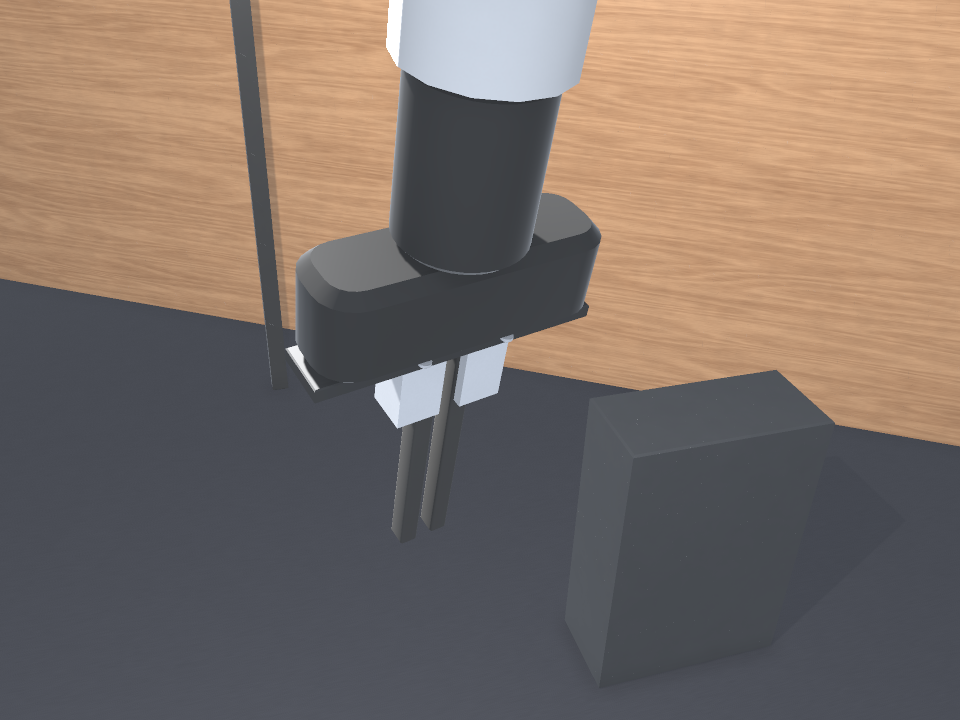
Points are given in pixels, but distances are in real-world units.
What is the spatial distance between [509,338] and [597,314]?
2541 millimetres

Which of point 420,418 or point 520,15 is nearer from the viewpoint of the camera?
point 520,15

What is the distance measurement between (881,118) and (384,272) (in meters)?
2.38

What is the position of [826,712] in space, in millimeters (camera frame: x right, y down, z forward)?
(732, 744, 1874)

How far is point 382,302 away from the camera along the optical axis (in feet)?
0.88

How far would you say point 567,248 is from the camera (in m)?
0.30

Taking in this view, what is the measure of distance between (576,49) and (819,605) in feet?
7.10

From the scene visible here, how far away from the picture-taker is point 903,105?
2285mm

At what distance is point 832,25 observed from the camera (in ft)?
7.35

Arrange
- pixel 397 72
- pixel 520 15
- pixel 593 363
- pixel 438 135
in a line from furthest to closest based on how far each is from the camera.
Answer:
pixel 593 363
pixel 397 72
pixel 438 135
pixel 520 15

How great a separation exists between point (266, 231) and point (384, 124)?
0.49 metres

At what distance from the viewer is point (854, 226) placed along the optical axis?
2470 millimetres

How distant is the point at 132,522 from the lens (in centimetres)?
231.1

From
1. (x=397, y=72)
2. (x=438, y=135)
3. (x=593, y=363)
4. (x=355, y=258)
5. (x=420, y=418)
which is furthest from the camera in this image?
(x=593, y=363)

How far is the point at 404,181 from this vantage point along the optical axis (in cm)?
26.5

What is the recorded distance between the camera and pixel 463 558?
7.328 feet

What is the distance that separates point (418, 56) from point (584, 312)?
13.6 centimetres

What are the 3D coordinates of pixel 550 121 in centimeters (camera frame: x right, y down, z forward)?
(2.0, -6.8, 25.3)

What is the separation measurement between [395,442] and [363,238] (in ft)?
7.81

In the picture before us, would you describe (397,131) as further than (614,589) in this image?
No

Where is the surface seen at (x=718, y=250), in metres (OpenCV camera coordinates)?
(0.702, -0.322, 2.613)

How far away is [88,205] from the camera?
3.18 meters
